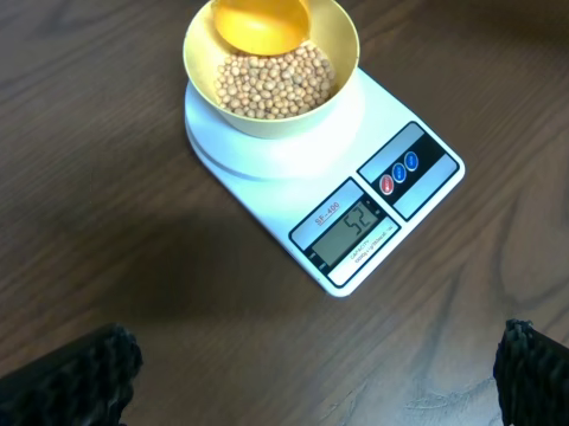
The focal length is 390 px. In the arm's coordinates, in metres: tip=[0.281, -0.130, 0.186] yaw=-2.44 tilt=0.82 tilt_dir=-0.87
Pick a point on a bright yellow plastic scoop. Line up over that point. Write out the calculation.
Bright yellow plastic scoop: at (263, 25)
Going straight down, the gripper lands at: (316, 356)
Gap right in the picture ≈ -0.042 m
Gap up in the picture ≈ 0.226 m
Picture right, in the arm's axes = (cos(yaw), sin(yaw)) = (cos(-2.44), sin(-2.44)) = (-0.764, -0.645)
Picture up, in the arm's axes = (-sin(yaw), cos(yaw)) = (0.645, -0.764)
Move = gap right * picture right + gap up * picture up = -0.042 * (-0.764, -0.645) + 0.226 * (0.645, -0.764) = (0.178, -0.146) m
Target = tip + move = (0.281, -0.130) + (0.178, -0.146) = (0.459, -0.276) m
Distance to move = sqrt(0.178^2 + (-0.146)^2) = 0.230 m
Lined up to begin with (within 0.02 m)? 0.230 >= 0.02, so no
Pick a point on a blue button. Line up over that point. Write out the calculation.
Blue button: at (410, 159)
Going straight down, the gripper lands at: (316, 356)
Gap right in the picture ≈ 0.072 m
Gap up in the picture ≈ 0.147 m
Picture right, in the arm's axes = (cos(yaw), sin(yaw)) = (cos(-2.44), sin(-2.44)) = (-0.764, -0.645)
Picture up, in the arm's axes = (-sin(yaw), cos(yaw)) = (0.645, -0.764)
Move = gap right * picture right + gap up * picture up = 0.072 * (-0.764, -0.645) + 0.147 * (0.645, -0.764) = (0.040, -0.159) m
Target = tip + move = (0.281, -0.130) + (0.040, -0.159) = (0.321, -0.289) m
Distance to move = sqrt(0.040^2 + (-0.159)^2) = 0.164 m
Lined up to begin with (within 0.02 m)? 0.164 >= 0.02, so no
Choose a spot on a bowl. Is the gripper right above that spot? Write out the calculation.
Bowl: at (334, 37)
Going straight down, the gripper lands at: (316, 356)
Gap right in the picture ≈ 0.010 m
Gap up in the picture ≈ 0.224 m
Picture right, in the arm's axes = (cos(yaw), sin(yaw)) = (cos(-2.44), sin(-2.44)) = (-0.764, -0.645)
Picture up, in the arm's axes = (-sin(yaw), cos(yaw)) = (0.645, -0.764)
Move = gap right * picture right + gap up * picture up = 0.010 * (-0.764, -0.645) + 0.224 * (0.645, -0.764) = (0.137, -0.178) m
Target = tip + move = (0.281, -0.130) + (0.137, -0.178) = (0.418, -0.308) m
Distance to move = sqrt(0.137^2 + (-0.178)^2) = 0.225 m
Lined up (within 0.02 m)? 0.225 >= 0.02, so no
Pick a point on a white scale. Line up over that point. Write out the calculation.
White scale: at (339, 185)
Going straight down, the gripper lands at: (316, 356)
Gap right in the picture ≈ 0.015 m
Gap up in the picture ≈ 0.123 m
Picture right, in the arm's axes = (cos(yaw), sin(yaw)) = (cos(-2.44), sin(-2.44)) = (-0.764, -0.645)
Picture up, in the arm's axes = (-sin(yaw), cos(yaw)) = (0.645, -0.764)
Move = gap right * picture right + gap up * picture up = 0.015 * (-0.764, -0.645) + 0.123 * (0.645, -0.764) = (0.068, -0.104) m
Target = tip + move = (0.281, -0.130) + (0.068, -0.104) = (0.349, -0.234) m
Distance to move = sqrt(0.068^2 + (-0.104)^2) = 0.124 m
Lined up to begin with (within 0.02 m)? 0.124 >= 0.02, so no
